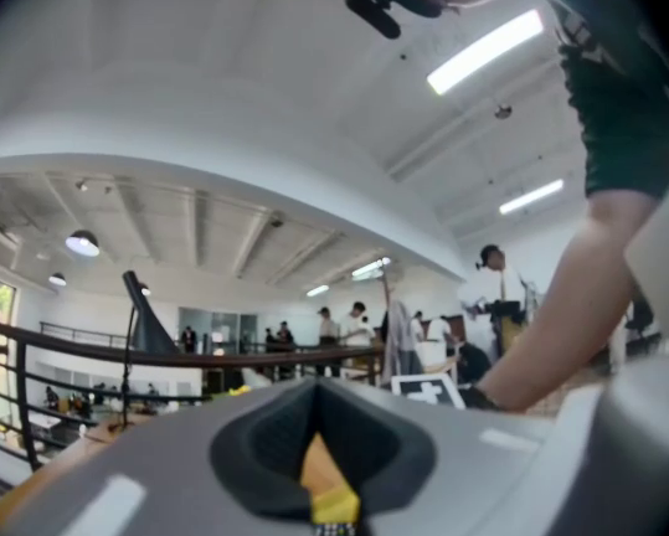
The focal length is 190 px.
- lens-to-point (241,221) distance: 3.79 meters
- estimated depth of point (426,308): 4.68 meters
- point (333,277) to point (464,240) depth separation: 1.31 meters
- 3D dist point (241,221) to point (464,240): 5.26 meters
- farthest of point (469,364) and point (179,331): Point (179,331)
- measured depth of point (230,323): 5.00 meters
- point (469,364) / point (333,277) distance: 4.07 meters
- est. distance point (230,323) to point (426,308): 5.64 meters
